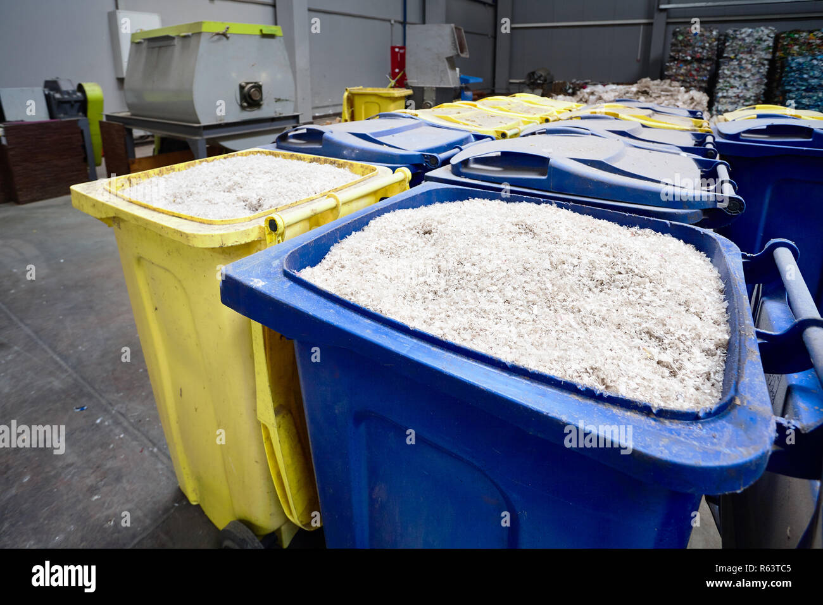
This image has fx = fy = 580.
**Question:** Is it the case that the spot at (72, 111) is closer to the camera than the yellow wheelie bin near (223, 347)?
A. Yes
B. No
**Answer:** B

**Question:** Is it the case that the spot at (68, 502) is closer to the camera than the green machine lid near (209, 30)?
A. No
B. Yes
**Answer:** B

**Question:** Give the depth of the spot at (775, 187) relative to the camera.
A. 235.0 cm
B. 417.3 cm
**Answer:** A

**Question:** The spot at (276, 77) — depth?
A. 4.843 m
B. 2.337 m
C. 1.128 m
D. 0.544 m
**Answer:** A

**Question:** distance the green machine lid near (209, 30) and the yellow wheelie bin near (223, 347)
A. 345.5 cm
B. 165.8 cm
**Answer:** A

